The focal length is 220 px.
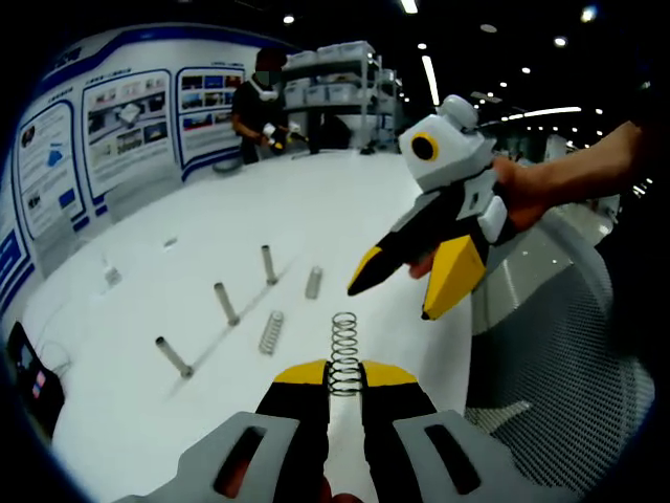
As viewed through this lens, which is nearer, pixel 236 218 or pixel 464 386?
pixel 464 386

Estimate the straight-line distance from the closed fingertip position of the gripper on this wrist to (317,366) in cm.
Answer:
2.6

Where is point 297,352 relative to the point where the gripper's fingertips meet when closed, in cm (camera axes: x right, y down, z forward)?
(-4.6, 3.9, 9.5)

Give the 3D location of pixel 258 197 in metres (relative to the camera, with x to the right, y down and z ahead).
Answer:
(-0.246, -0.181, 0.625)

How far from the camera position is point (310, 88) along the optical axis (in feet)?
6.82

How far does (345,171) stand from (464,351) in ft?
2.84

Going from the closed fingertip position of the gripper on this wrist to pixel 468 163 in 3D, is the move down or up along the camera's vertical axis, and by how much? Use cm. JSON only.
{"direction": "up", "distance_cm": 13.3}

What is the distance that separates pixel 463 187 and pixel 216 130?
8.515ft

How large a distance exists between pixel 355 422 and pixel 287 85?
3.37 metres

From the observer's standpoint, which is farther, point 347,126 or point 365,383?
point 347,126

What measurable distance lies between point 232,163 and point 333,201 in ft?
2.45

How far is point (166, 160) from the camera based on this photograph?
1479mm

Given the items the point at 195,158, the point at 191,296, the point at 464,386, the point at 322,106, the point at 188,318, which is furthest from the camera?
the point at 322,106

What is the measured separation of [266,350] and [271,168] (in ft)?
3.46

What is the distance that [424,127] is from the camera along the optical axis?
0.502 feet

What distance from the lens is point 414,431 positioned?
1.85 inches

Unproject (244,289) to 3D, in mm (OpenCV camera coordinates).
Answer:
(-133, 45, 289)

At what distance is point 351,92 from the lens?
6.579 feet

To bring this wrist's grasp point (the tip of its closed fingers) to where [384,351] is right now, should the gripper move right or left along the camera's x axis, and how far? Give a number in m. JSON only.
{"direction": "right", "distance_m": 0.043}

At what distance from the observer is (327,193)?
0.64 metres

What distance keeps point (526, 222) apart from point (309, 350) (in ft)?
0.86

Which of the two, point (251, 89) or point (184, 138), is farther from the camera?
point (184, 138)

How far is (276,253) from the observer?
1.204 feet

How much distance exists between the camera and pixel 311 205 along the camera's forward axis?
1.808 feet

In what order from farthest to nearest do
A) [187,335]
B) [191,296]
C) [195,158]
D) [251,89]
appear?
[195,158]
[251,89]
[191,296]
[187,335]

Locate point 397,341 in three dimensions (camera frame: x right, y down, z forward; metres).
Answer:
(0.062, 0.090, 0.221)

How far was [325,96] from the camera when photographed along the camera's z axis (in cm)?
208.6
